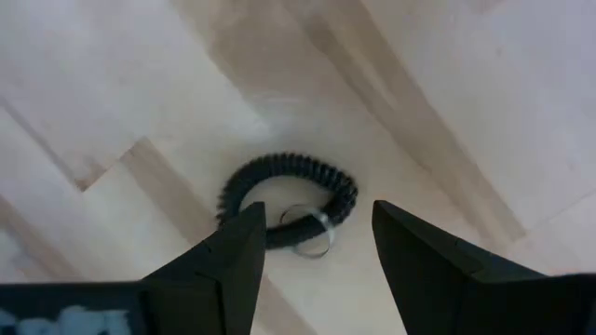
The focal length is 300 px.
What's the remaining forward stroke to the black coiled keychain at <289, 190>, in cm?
1.9
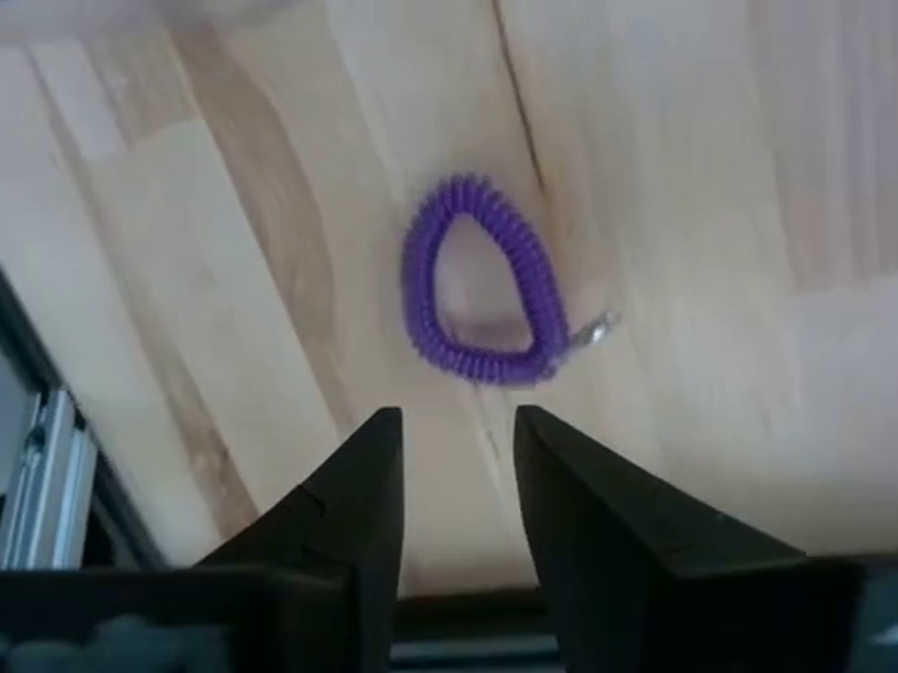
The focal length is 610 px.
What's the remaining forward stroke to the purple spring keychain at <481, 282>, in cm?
6.4
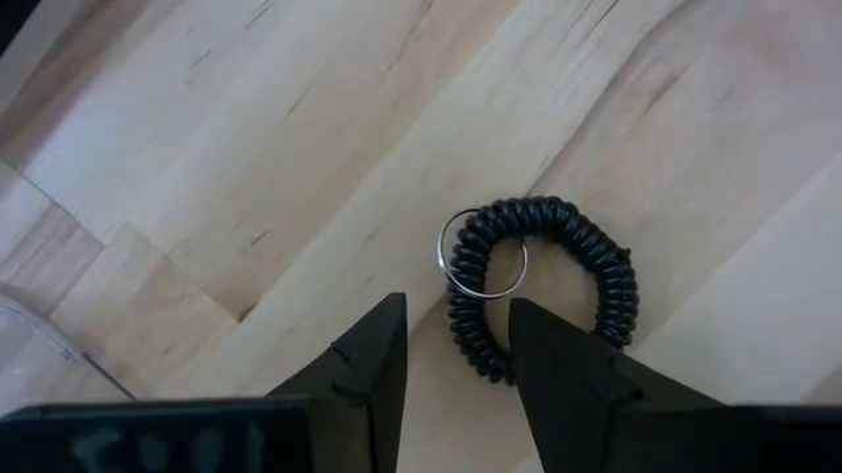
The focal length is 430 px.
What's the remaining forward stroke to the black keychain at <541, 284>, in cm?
2.0
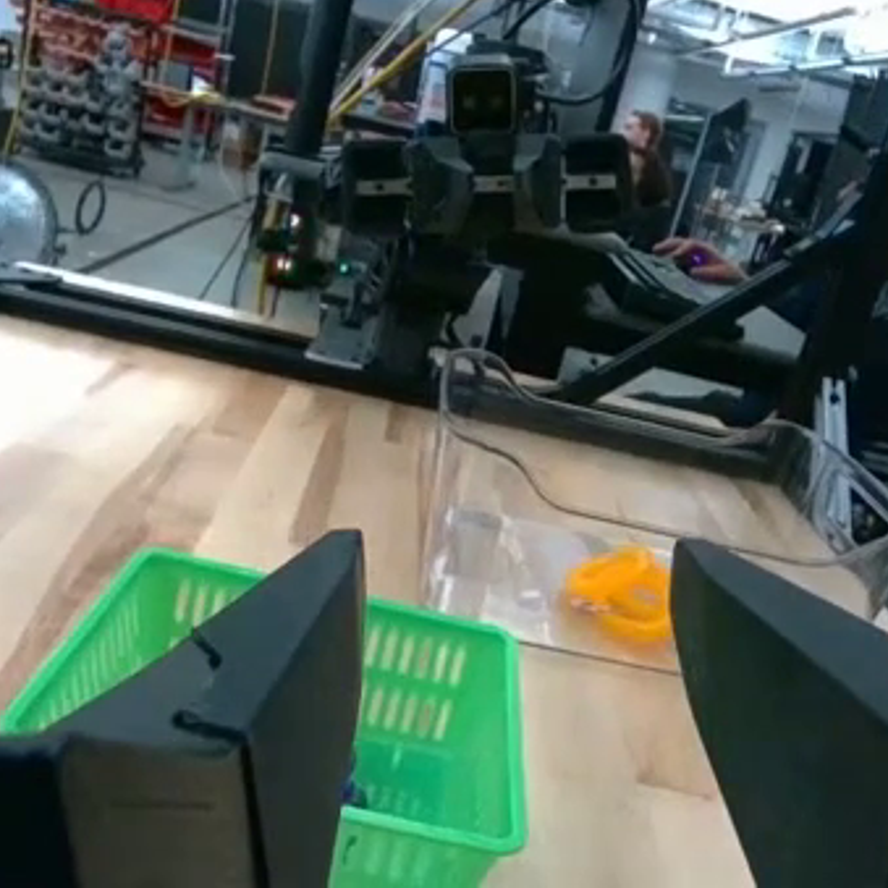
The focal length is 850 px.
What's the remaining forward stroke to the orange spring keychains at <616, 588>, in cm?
30.3
